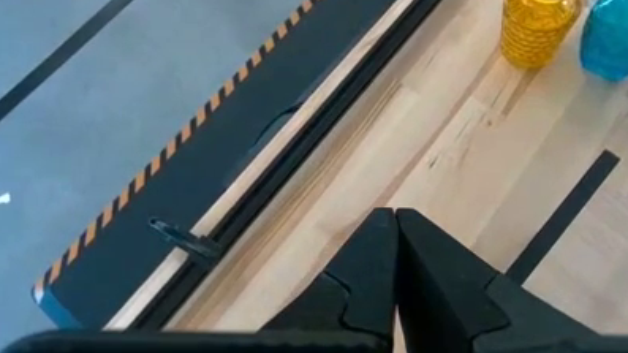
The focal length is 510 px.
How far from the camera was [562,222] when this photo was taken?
289mm

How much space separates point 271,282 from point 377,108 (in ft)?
0.681

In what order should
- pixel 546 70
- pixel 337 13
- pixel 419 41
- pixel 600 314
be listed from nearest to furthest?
pixel 600 314, pixel 546 70, pixel 419 41, pixel 337 13

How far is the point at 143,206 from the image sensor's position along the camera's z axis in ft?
4.956

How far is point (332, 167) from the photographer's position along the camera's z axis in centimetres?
52.3

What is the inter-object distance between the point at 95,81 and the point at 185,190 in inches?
21.99

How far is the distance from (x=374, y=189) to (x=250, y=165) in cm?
12.9

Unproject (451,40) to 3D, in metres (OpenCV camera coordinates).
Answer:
(0.155, -0.153, 0.557)

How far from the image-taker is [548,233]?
0.288m

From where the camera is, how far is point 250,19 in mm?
1738

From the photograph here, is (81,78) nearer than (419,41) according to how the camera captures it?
No

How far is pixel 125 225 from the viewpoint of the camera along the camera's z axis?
1.498 meters

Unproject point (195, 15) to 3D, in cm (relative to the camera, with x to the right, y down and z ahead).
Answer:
(-41.1, -56.4, 178.4)

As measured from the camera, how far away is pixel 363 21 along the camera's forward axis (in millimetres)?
1629

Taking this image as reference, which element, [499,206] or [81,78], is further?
[81,78]

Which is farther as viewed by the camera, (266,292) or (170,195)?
(170,195)

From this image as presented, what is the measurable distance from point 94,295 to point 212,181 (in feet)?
1.409

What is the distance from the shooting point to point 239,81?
1.620 meters

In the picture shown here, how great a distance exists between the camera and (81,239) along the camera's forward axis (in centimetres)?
151.3

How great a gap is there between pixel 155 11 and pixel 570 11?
164.3 cm

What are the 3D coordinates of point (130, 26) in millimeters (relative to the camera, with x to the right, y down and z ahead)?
(-643, -530, 1817)

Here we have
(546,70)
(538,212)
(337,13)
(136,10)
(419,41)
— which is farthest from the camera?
(136,10)

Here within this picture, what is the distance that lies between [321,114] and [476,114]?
0.161 metres
